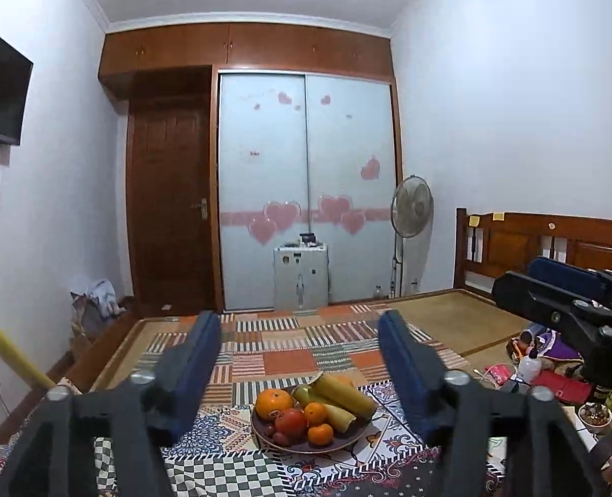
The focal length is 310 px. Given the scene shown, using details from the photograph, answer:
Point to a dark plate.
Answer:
[354,438]

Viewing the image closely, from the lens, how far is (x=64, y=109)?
56.16 inches

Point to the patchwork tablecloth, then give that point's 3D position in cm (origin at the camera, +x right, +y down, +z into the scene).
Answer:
[240,492], at (-8.3, 31.8, 30.4)

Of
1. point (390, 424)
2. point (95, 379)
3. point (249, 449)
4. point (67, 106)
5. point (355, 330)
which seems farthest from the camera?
point (67, 106)

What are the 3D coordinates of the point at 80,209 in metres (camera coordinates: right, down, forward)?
(-1.643, -0.272, 1.822)

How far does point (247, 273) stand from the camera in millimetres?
2370

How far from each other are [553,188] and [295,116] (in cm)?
189.9

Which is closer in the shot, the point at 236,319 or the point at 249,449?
the point at 249,449

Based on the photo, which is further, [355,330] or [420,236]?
[420,236]

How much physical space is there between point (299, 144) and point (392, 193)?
87.6 cm

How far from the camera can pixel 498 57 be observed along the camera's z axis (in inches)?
48.90

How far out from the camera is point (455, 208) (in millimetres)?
1881

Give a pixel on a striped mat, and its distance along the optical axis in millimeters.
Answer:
(301, 351), 1143 millimeters

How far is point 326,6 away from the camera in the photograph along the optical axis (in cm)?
196.3

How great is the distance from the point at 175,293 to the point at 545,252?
2962mm

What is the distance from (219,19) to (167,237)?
203.9 cm

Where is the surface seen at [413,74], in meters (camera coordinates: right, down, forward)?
(0.877, -1.389, 2.111)

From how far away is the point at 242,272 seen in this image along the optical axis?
236.2cm

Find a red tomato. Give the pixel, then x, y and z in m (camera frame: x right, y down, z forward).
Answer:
[291, 421], at (-0.021, 0.254, 0.405)

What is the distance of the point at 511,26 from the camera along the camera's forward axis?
3.490ft

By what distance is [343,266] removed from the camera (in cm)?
250.9
